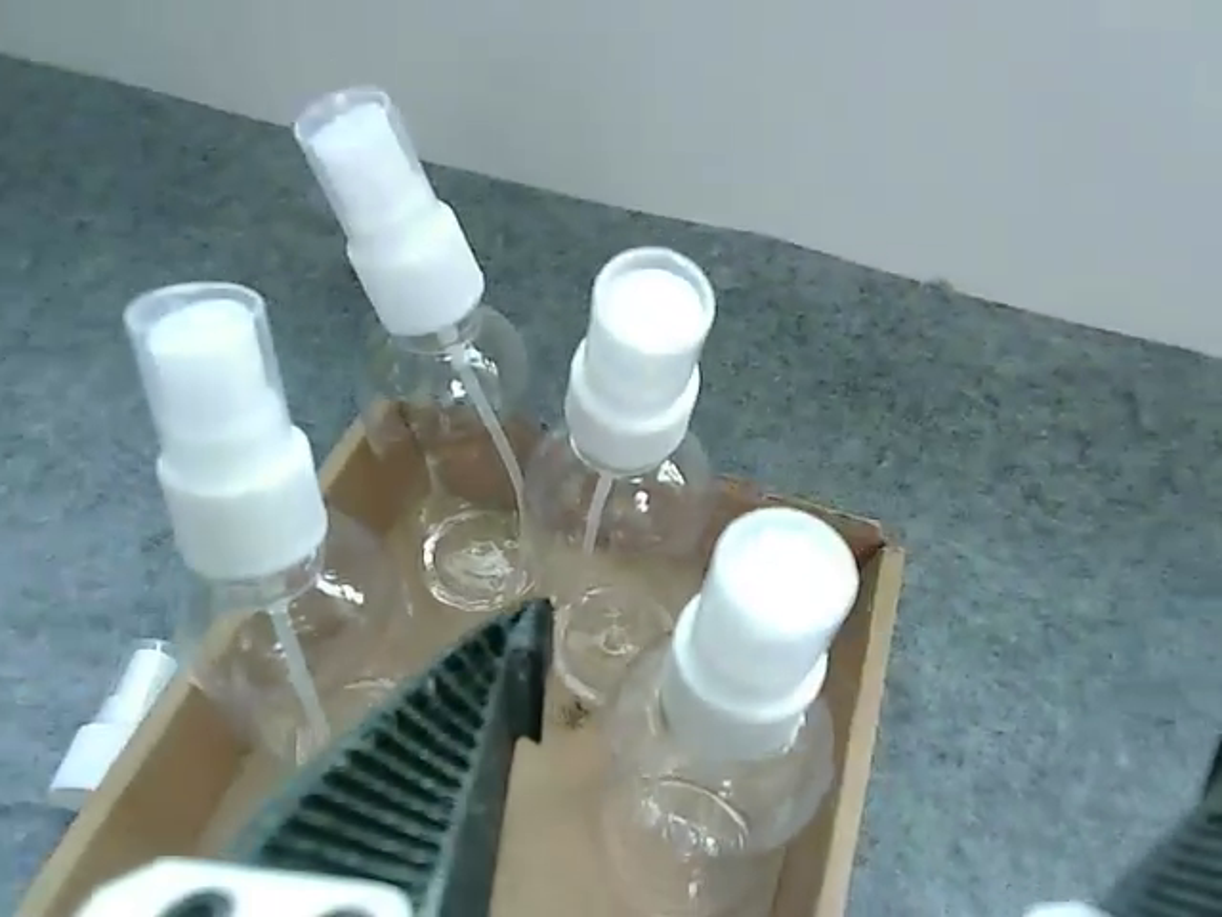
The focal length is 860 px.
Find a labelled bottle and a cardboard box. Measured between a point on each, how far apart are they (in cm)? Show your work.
Labelled bottle: pixel (621, 488), depth ≈ 16.5 cm
Cardboard box: pixel (184, 784), depth ≈ 19.9 cm
Gap across the image ≈ 12.3 cm
Depth gap = 19.9 - 16.5 = 3.4 cm
Straight-line distance = sqrt(gap across the image^2 + depth gap^2) = sqrt(12.3^2 + 3.4^2) = 12.8 cm
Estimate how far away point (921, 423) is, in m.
0.303
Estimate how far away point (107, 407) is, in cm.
28.9
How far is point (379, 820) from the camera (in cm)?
8.0
